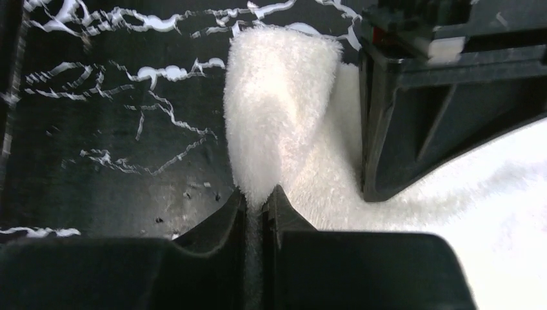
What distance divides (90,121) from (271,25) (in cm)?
12.4

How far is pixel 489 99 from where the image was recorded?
11.2 centimetres

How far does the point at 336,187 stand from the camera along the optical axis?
0.158 metres

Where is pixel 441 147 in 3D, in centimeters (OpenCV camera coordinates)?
(7.6, -0.5, 12.6)

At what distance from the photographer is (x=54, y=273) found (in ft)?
0.100

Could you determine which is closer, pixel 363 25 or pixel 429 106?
pixel 429 106

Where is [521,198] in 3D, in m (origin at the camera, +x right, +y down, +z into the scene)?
(0.143, 0.023, 0.160)

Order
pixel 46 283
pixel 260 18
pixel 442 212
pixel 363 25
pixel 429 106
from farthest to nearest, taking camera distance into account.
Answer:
pixel 260 18 → pixel 442 212 → pixel 363 25 → pixel 429 106 → pixel 46 283

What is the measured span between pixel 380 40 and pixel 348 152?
6.7 centimetres

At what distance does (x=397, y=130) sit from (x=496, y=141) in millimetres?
90

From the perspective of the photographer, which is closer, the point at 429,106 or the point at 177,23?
the point at 429,106

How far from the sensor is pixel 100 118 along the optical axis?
0.162m

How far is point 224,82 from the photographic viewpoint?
6.74 inches

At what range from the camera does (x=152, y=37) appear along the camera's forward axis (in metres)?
0.171

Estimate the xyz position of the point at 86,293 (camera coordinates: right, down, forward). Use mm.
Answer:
(-20, 14, 29)

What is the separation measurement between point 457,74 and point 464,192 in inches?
3.68

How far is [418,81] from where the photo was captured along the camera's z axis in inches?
3.80

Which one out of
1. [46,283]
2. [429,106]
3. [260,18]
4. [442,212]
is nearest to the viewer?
[46,283]

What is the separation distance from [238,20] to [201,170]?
9.8 centimetres

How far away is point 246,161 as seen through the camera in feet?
0.424

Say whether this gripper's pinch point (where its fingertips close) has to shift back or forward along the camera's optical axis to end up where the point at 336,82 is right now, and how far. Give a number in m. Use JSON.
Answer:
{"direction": "forward", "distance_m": 0.019}

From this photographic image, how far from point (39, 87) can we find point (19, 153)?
0.040m

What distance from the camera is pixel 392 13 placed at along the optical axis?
0.102 meters

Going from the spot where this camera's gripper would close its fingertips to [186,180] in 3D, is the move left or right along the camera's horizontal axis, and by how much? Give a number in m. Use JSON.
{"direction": "left", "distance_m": 0.042}

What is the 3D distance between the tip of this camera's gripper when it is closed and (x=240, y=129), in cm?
3.5

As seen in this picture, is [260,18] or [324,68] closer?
[324,68]

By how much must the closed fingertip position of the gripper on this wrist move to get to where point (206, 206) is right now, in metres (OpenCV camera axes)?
(-0.031, 0.011, 0.011)
